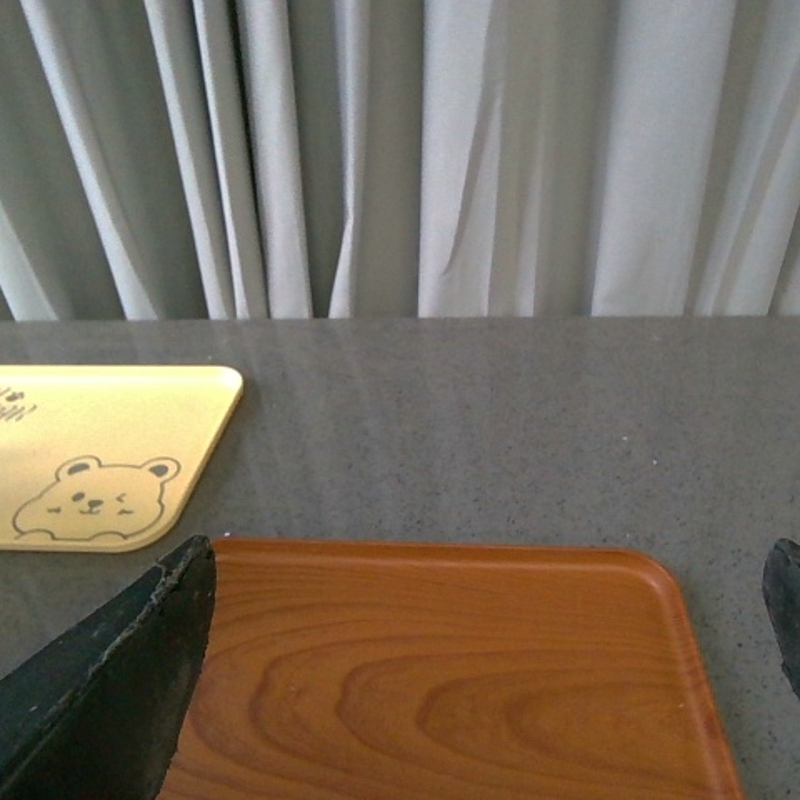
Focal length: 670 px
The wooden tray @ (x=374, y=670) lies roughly 27.8 centimeters from the fingertips.
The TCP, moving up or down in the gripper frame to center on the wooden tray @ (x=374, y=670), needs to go 22.6 centimeters down.
